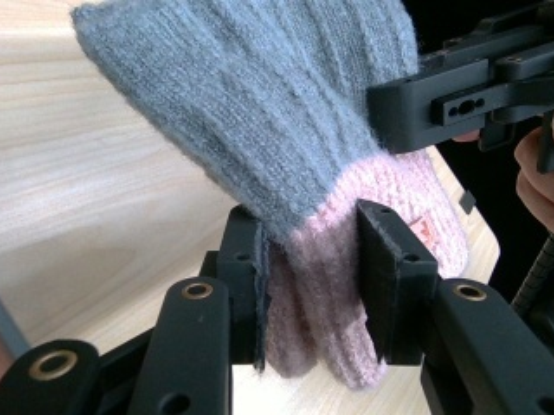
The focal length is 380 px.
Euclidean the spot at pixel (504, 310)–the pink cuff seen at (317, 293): 4.0 centimeters.
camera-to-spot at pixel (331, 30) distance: 12.2 centimeters.
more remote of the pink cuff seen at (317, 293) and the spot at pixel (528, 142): The spot at pixel (528, 142).
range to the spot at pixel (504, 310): 6.2 centimeters.
